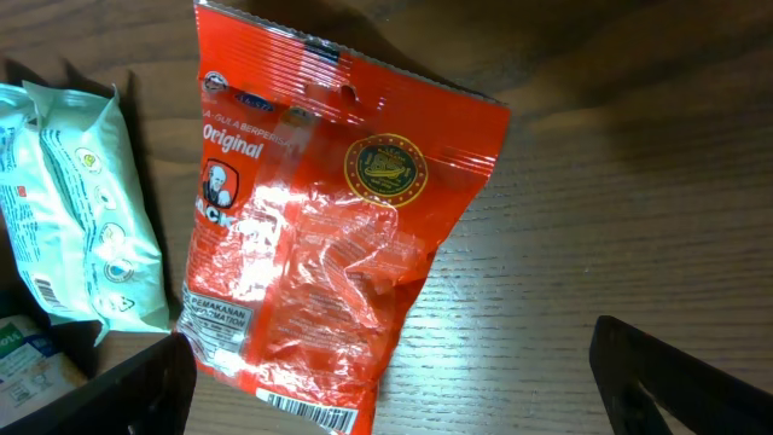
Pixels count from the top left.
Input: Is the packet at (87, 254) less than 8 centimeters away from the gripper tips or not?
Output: Nope
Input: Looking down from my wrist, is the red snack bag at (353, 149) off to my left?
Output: Yep
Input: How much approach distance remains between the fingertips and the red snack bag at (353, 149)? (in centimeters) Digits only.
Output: 6
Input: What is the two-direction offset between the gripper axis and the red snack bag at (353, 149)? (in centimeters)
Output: left 1, up 4
